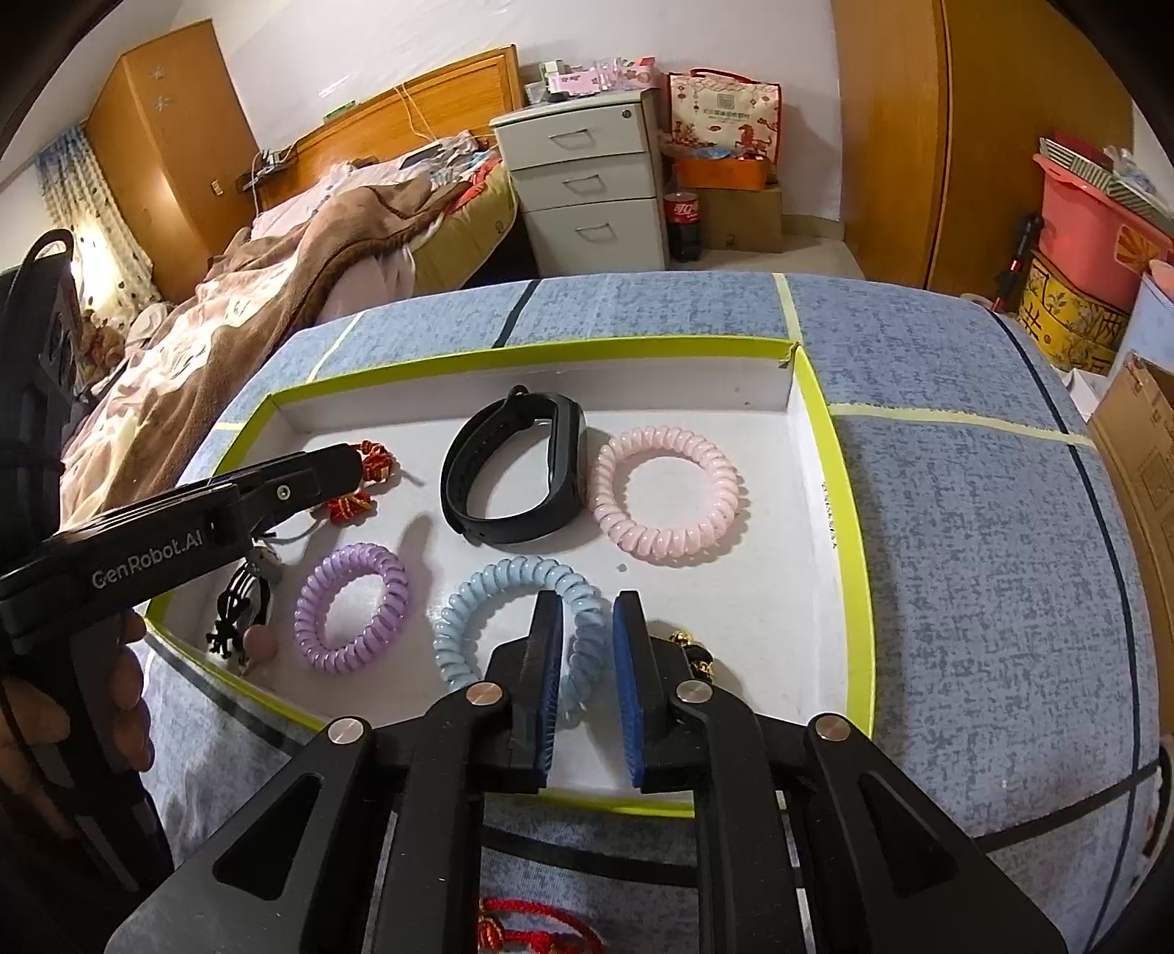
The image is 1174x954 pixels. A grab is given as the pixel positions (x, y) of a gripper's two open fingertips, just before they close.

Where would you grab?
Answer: [[320, 721], [389, 511]]

